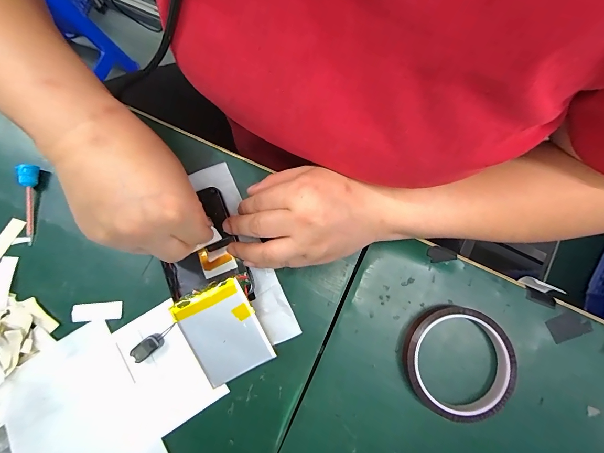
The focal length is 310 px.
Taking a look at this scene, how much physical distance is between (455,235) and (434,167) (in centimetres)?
9.0

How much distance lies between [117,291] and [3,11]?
21.7cm

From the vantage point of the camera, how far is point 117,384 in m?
0.268

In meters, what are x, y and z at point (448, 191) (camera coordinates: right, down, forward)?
(0.120, -0.029, 0.252)

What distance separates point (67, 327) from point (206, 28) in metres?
0.279

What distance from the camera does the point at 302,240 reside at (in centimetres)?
23.5

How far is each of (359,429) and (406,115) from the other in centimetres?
25.9

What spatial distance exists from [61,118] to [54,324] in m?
0.200

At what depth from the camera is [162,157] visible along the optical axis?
0.684ft

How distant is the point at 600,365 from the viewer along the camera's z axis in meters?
0.271

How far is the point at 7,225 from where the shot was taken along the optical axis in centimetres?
29.8

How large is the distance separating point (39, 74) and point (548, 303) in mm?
432

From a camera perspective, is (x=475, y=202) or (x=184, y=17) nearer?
(x=184, y=17)

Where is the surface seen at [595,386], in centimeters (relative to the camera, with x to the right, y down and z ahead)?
(25.8, 14.0, 26.9)

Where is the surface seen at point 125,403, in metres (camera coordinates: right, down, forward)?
(-0.152, 0.152, 0.264)

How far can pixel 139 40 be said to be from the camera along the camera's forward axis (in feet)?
3.514

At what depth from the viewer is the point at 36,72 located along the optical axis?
0.182 m

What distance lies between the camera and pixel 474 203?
0.826 ft

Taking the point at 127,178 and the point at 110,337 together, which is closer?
the point at 127,178

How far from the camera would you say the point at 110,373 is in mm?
270

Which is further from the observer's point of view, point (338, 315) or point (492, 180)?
point (338, 315)

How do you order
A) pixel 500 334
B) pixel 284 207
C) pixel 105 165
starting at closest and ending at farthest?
pixel 105 165, pixel 284 207, pixel 500 334

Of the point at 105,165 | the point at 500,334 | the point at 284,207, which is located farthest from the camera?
the point at 500,334
